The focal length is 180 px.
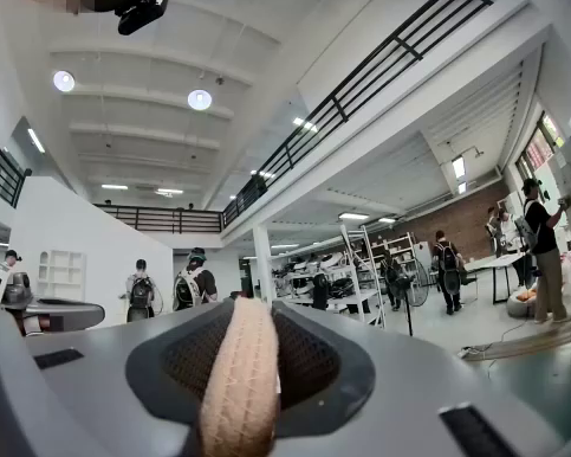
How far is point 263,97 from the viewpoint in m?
3.77

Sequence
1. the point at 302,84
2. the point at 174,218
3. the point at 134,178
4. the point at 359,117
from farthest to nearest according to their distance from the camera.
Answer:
the point at 134,178, the point at 174,218, the point at 302,84, the point at 359,117

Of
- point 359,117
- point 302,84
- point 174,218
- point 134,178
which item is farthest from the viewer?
point 134,178

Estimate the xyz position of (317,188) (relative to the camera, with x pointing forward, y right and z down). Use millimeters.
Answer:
(2642, 484, -585)

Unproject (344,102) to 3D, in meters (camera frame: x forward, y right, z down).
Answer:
(2.284, 0.939, -1.834)

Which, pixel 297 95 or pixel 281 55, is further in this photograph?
pixel 297 95

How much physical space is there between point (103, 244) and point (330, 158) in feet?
14.62

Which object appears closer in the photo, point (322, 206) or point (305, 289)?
point (305, 289)

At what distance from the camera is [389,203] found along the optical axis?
16.024 feet

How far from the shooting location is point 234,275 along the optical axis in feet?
21.28

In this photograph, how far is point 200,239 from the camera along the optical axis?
205.51 inches

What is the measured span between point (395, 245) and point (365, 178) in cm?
424.3

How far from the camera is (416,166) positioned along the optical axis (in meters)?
3.02

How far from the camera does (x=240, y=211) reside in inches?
196.14

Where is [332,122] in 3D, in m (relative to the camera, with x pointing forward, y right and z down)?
(2.504, 0.777, -1.613)

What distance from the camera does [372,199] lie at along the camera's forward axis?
172.16 inches

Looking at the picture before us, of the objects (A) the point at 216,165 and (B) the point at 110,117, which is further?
(A) the point at 216,165

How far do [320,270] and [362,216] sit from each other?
251.4 centimetres

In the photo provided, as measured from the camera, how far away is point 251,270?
7765 mm

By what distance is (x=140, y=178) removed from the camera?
5957 millimetres

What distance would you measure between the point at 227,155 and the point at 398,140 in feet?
16.88

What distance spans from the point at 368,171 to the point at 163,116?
5800 millimetres

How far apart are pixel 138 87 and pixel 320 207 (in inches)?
234.98
